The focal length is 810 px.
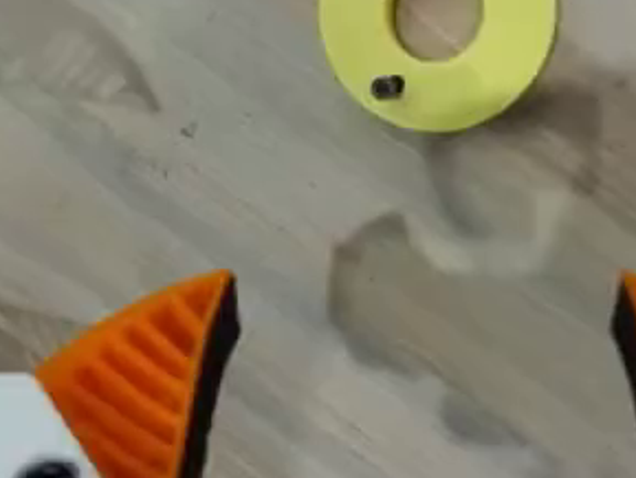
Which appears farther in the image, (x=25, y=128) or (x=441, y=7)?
(x=25, y=128)

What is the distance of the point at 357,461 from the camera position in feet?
1.145

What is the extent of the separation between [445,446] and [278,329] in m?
0.087

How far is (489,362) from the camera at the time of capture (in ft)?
1.071

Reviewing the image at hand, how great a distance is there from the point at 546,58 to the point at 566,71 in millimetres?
10

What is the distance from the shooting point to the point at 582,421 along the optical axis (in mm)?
320

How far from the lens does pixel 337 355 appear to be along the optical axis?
34.4cm

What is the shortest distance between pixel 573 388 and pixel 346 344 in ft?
0.315

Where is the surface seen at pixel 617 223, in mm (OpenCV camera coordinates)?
(117, -6, 304)

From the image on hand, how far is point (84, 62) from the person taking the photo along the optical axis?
0.354 metres

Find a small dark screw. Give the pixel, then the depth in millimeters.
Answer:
(386,89), 298 millimeters

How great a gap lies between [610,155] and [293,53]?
132 mm

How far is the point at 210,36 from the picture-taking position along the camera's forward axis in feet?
1.107

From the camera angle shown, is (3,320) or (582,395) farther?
(3,320)

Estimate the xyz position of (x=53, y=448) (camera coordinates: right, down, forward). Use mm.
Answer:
(-48, 39, 153)

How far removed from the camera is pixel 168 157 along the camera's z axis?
0.350 meters

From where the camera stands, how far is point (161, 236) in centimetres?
35.7

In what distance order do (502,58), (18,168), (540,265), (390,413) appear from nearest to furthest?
(502,58), (540,265), (390,413), (18,168)
